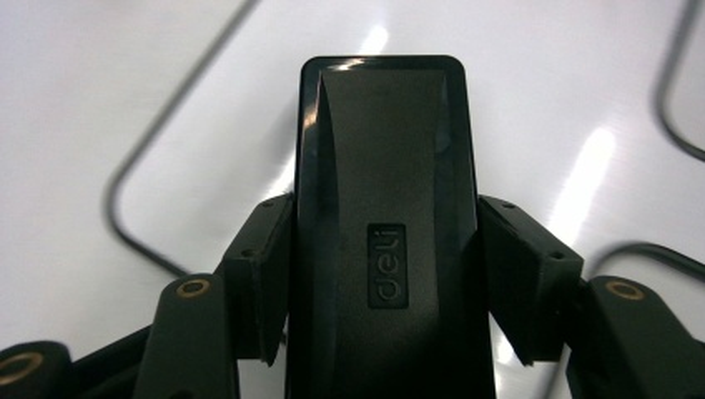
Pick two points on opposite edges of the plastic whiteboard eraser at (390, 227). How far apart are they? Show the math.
True size ≈ 4.1 cm
Endpoints: (295, 227), (476, 227)
Size in the image = 476 − 295 = 181 px
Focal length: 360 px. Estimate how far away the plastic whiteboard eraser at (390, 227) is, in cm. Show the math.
Distance = focal length × true size ÷ size in the image = 360 × 4.1 ÷ 181 = 8.2 cm
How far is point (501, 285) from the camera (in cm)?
7.7
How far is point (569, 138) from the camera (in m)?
0.130
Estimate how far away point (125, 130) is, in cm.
14.4
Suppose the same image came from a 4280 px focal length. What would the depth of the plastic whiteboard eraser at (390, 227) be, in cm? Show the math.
Distance = focal length × true size ÷ size in the image = 4280 × 4.1 ÷ 181 = 97.0 cm
